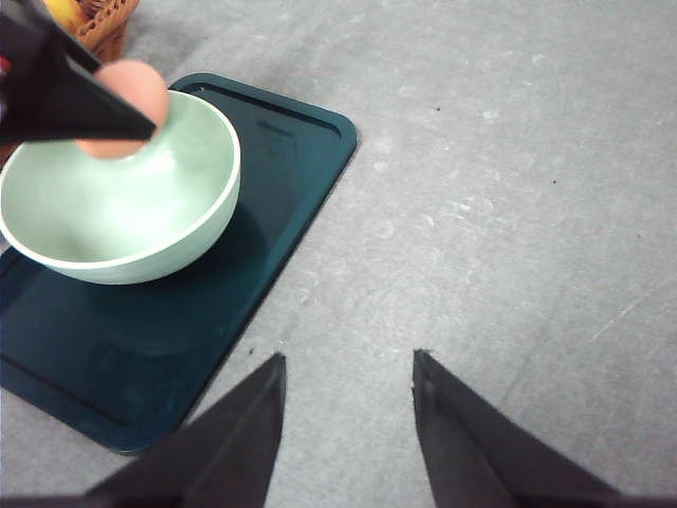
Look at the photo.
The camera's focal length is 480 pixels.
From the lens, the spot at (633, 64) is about 41 cm away.
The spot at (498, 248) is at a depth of 31 cm.
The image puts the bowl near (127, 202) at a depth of 32 cm.
